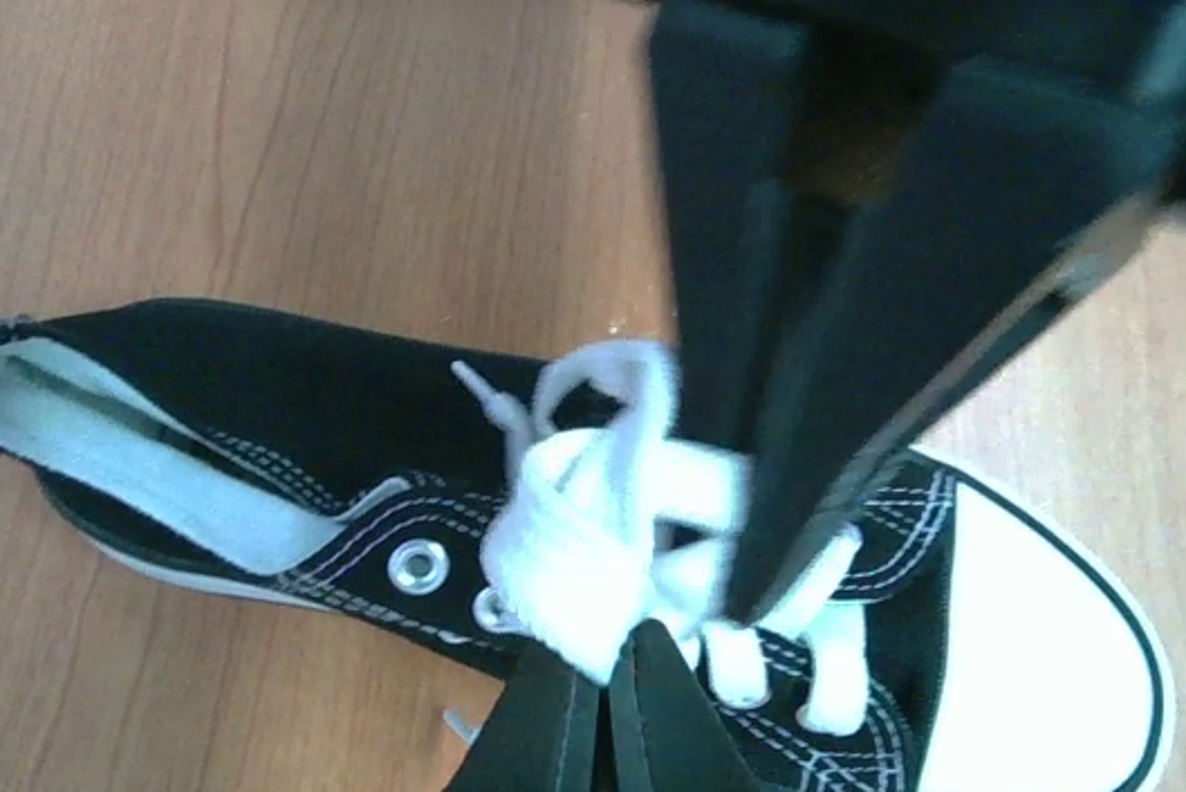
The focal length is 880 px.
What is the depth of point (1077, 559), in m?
0.19
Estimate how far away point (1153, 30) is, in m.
0.07
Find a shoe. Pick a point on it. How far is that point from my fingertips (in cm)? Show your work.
Where the fingertips would meet: at (605, 673), depth ≈ 9.5 cm
Shoe: at (953, 689), depth ≈ 16.9 cm
Ahead = object depth − fingertip depth = 16.9 − 9.5 = 7.4 cm
Right of the fingertips ≈ 6.8 cm
Down from the fingertips ≈ 3.0 cm
Total distance = √(ahead² + right² + down²) = √(7.4² + 6.8² + 3.0²) = 10.5 cm
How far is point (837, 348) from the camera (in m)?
0.10
